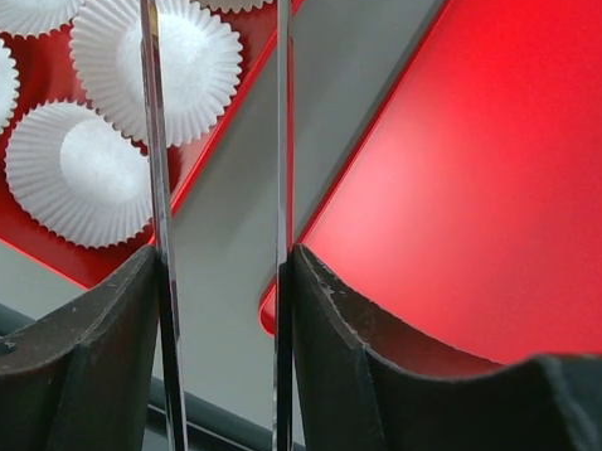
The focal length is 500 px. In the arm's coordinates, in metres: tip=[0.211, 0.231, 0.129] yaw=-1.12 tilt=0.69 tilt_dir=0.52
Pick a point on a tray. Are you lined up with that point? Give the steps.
Tray: pixel (481, 208)
Going straight down, the gripper lands at: (240, 185)
Error right in the picture ≈ 0.128 m
Error up in the picture ≈ -0.010 m
Picture right, in the arm's axes = (cos(yaw), sin(yaw)) = (cos(-1.12), sin(-1.12)) = (0.436, -0.900)
Picture up, in the arm's axes = (-sin(yaw), cos(yaw)) = (0.900, 0.436)
Move = error right * picture right + error up * picture up = 0.128 * (0.436, -0.900) + (-0.010) * (0.900, 0.436) = (0.047, -0.120) m
Target = tip + move = (0.211, 0.231) + (0.047, -0.120) = (0.258, 0.111) m
Length of the move = sqrt(0.047^2 + (-0.120)^2) = 0.129 m
Lined up (within 0.02 m)? 0.129 >= 0.02, so no
